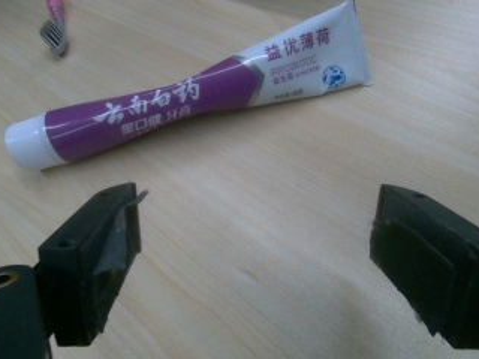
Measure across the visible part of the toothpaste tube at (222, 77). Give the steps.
Physical size ≈ 19.4 cm
Edge pixels: (5, 134), (361, 41)
Size in the image = √((361 - 5)² + (134 - 41)²) = 368 px
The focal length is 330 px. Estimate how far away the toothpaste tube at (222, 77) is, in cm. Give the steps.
Distance from the camera = focal length × physical size / size in the image = 330 × 19.4 / 368 = 17.4 cm
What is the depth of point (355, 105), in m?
0.181
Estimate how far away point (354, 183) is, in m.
0.154
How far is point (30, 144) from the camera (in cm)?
16.5
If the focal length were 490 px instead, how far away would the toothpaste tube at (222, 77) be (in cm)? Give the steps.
Distance from the camera = focal length × physical size / size in the image = 490 × 19.4 / 368 = 25.8 cm
